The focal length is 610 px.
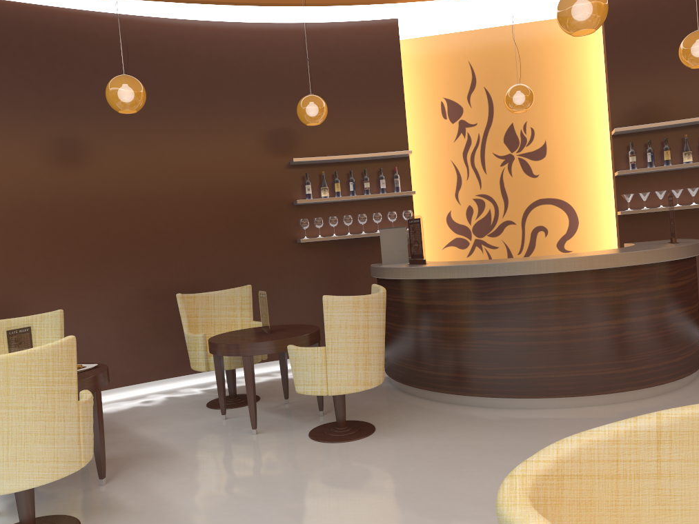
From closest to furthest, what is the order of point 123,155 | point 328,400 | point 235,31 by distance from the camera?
1. point 328,400
2. point 123,155
3. point 235,31

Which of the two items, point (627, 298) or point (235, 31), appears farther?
point (235, 31)

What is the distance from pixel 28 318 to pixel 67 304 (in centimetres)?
111

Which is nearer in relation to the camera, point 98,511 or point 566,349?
point 98,511

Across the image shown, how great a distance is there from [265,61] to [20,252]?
10.3ft

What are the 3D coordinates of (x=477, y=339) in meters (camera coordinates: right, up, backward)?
(0.96, -0.58, -4.61)

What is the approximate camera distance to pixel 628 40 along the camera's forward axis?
6.52 meters

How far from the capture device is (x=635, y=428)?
1094 mm

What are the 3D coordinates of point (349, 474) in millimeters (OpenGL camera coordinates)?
(0, -1236, -3555)

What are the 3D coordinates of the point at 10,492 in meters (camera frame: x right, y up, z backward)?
(-1.53, -1.04, -2.77)

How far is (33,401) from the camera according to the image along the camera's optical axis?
2.78 meters

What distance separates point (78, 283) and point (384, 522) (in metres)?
4.16

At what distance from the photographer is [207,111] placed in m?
6.47

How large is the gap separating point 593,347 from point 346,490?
2158 millimetres

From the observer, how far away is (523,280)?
4.44 metres

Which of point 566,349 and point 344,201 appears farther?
point 344,201

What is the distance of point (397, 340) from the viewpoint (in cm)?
526

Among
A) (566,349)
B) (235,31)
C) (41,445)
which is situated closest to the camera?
(41,445)

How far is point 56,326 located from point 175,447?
135 cm

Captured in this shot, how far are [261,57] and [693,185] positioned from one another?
479 centimetres

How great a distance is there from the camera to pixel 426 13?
277 inches

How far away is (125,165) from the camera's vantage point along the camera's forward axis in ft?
20.0

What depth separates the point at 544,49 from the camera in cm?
741
